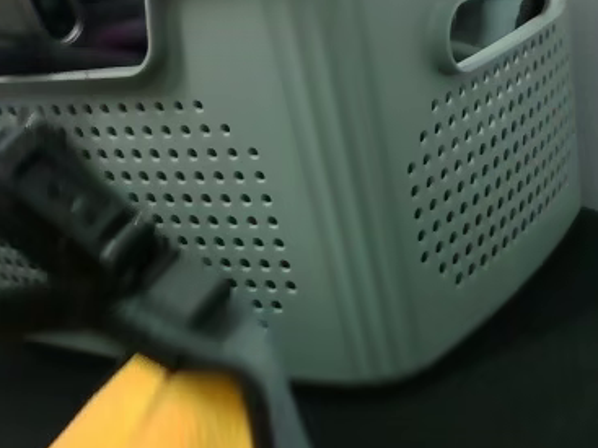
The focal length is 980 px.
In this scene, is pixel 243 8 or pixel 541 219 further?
pixel 541 219

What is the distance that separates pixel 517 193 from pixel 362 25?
14.5 cm

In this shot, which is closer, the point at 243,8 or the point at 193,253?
the point at 243,8

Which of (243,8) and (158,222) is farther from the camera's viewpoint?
(158,222)

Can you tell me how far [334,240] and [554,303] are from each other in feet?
0.464

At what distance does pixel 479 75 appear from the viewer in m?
0.435

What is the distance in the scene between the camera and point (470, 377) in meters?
0.436

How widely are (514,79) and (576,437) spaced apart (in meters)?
0.174

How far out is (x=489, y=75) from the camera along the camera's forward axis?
44.1 centimetres

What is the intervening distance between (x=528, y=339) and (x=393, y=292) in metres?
0.081

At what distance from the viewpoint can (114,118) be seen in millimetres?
422

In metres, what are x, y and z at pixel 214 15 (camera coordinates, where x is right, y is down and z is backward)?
(-0.031, -0.076, -0.372)

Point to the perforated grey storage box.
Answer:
(356,150)

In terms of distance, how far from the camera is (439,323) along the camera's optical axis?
442 millimetres

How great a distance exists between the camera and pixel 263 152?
0.397 m

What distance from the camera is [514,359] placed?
0.444m

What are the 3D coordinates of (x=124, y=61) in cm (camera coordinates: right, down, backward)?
(-7.0, -6.6, -41.5)

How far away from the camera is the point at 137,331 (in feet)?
1.086
